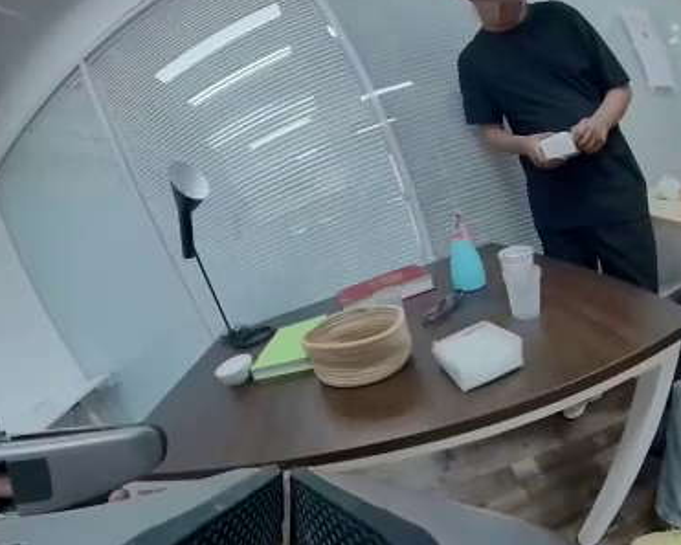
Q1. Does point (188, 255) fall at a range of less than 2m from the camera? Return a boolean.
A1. True

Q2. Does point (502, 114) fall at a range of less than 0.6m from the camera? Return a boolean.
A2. False

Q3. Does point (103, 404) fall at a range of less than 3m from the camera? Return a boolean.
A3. True

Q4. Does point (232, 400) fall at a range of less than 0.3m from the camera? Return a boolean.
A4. False

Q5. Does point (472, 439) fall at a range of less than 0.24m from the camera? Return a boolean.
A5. False

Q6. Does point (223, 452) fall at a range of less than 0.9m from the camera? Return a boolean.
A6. True

